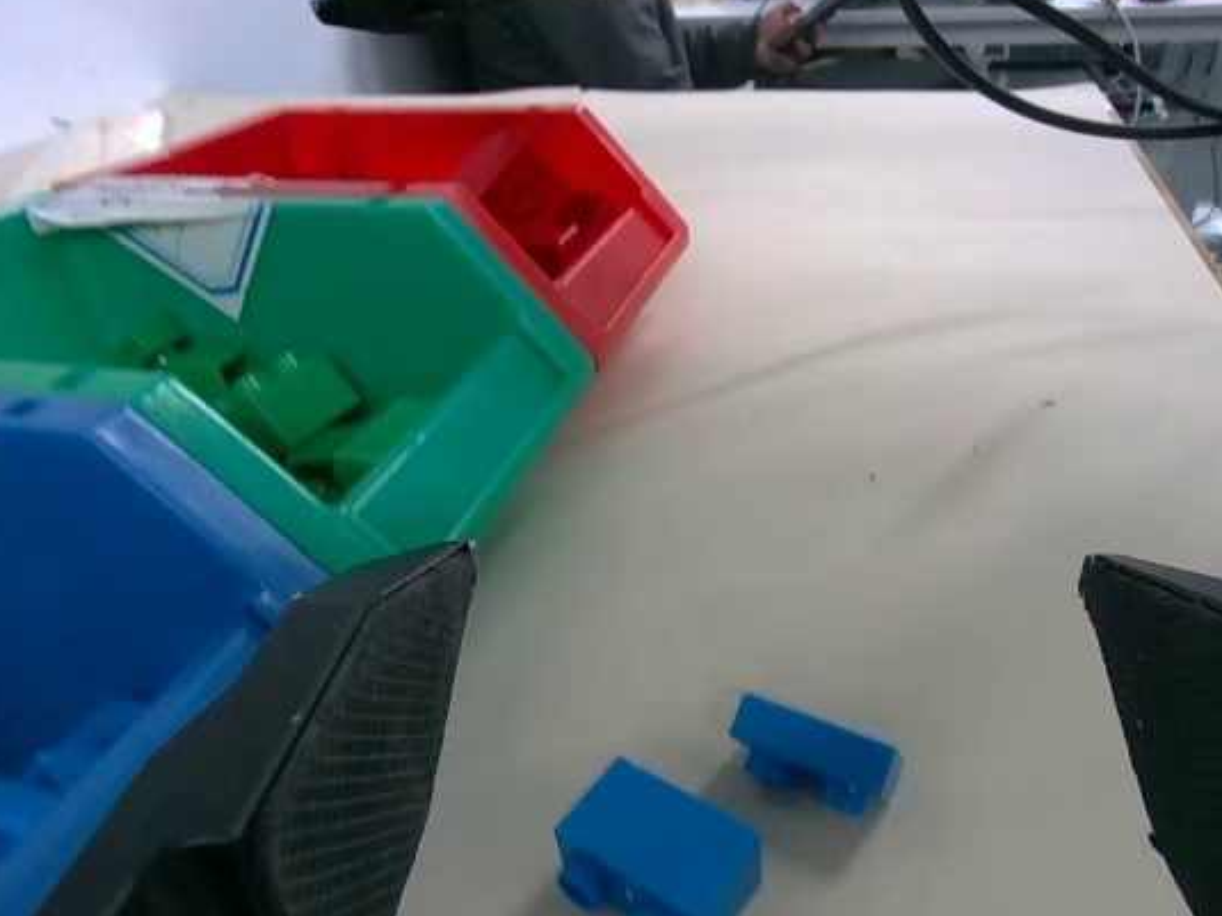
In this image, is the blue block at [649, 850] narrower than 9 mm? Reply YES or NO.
NO.

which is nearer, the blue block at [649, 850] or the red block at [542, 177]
The blue block.

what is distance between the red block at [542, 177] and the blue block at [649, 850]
Roughly 253 mm.

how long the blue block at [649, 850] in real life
Roughly 34 mm.

